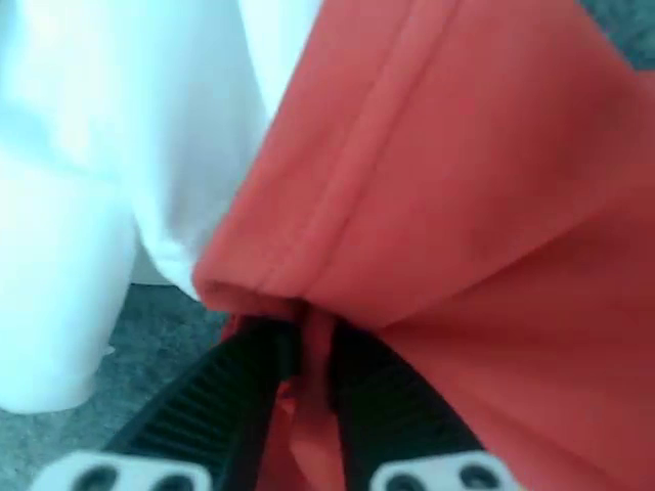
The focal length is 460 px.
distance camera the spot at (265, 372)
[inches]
4.2 in.

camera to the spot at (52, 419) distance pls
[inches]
5.4 in.

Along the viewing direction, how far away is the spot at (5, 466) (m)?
0.143 m.

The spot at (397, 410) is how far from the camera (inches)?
3.6 in.

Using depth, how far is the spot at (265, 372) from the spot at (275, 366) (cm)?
0.7 cm.

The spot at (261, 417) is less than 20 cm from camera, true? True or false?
True.

